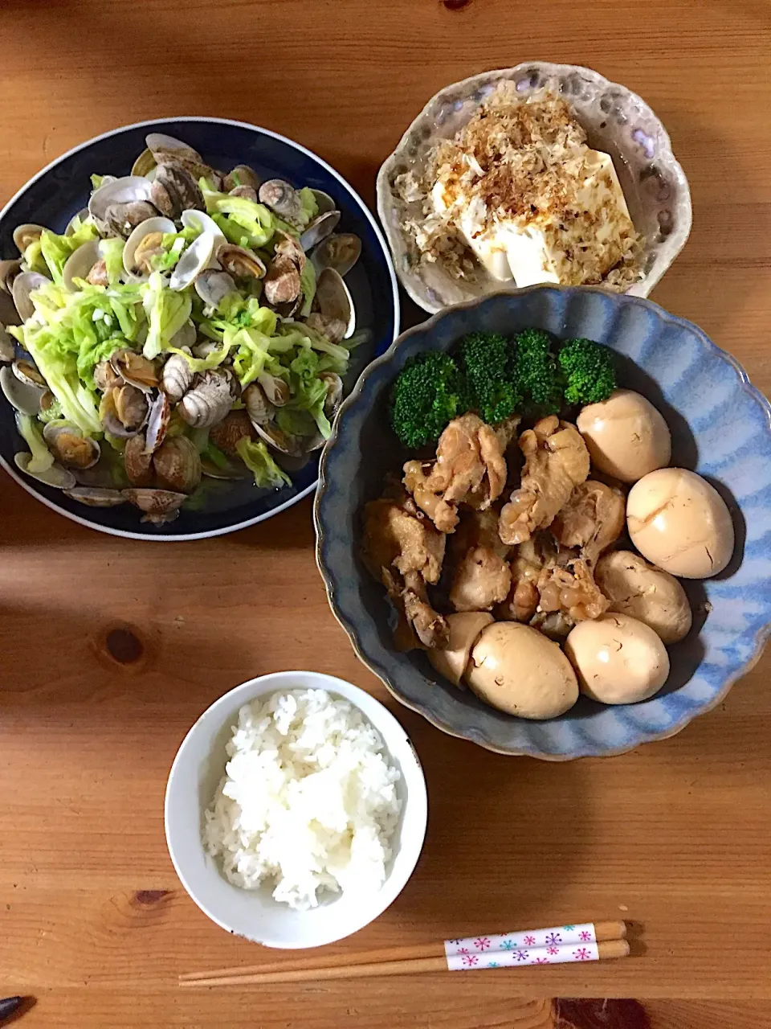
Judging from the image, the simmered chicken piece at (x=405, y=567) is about 6.9 centimetres long.
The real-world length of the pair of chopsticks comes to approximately 21.9 centimetres.
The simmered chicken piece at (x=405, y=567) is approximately 3.3 centimetres in width.
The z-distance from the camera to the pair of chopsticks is 55.7 centimetres.
